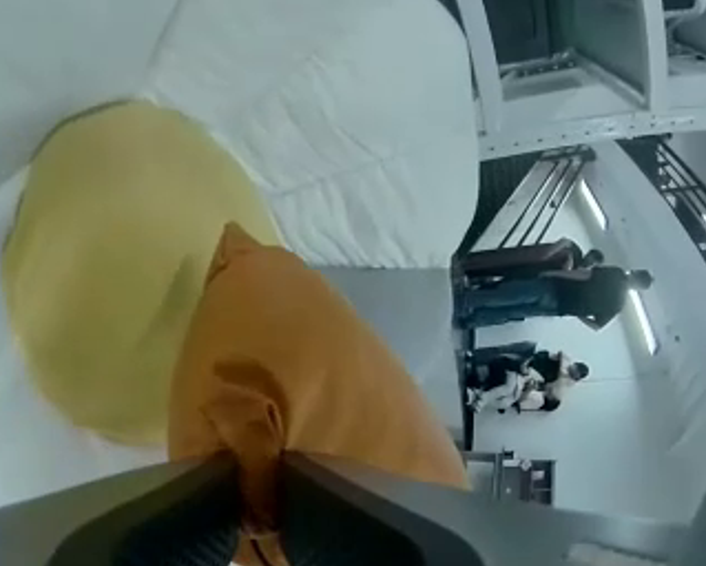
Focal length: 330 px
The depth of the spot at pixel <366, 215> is 54.5 centimeters.
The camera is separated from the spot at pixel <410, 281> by 63.4 centimeters.
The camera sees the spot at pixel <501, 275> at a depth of 385.3 centimeters.
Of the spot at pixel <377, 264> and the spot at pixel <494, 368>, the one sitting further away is the spot at pixel <494, 368>.
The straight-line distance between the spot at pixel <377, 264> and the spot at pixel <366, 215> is 9.3 centimeters.
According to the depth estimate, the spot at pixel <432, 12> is 40.1 centimeters from the camera.
